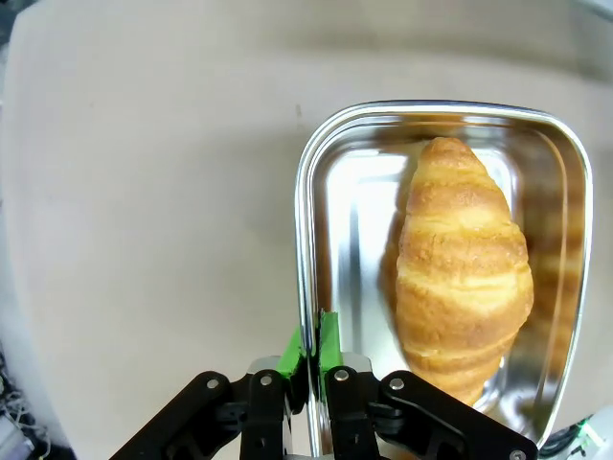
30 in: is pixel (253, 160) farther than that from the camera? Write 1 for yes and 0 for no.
0
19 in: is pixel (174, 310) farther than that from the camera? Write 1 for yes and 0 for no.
0
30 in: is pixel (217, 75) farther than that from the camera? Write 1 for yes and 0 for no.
0
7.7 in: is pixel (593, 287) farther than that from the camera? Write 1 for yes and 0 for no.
1
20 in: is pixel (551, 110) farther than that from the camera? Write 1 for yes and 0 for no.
0
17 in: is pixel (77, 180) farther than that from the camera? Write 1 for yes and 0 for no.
0
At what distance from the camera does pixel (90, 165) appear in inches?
10.6 in
